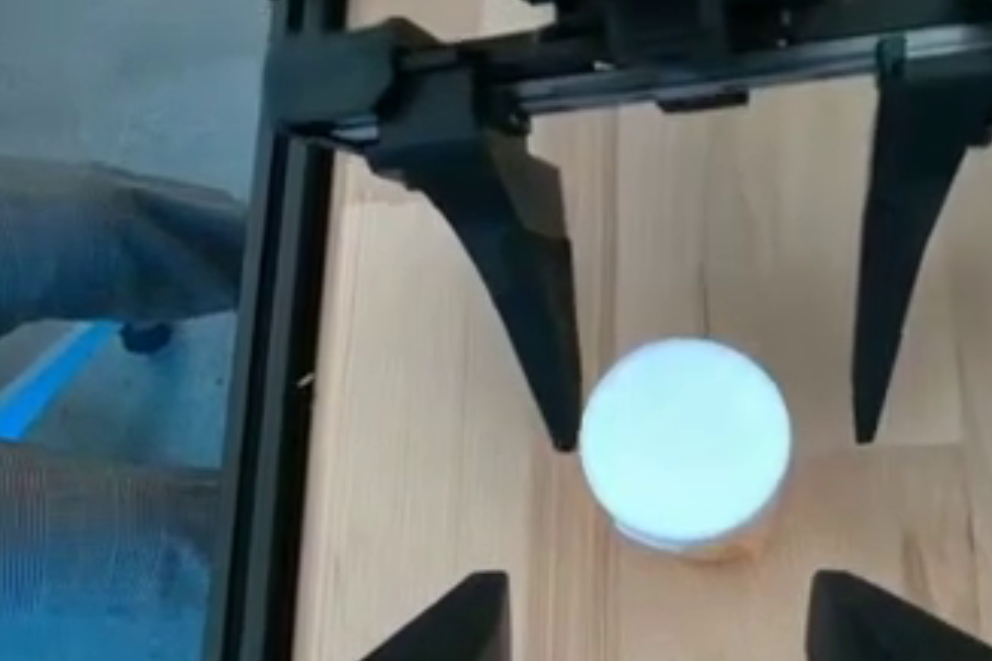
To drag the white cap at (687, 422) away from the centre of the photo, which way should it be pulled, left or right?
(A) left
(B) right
B
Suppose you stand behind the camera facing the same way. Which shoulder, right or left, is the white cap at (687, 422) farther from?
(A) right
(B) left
B
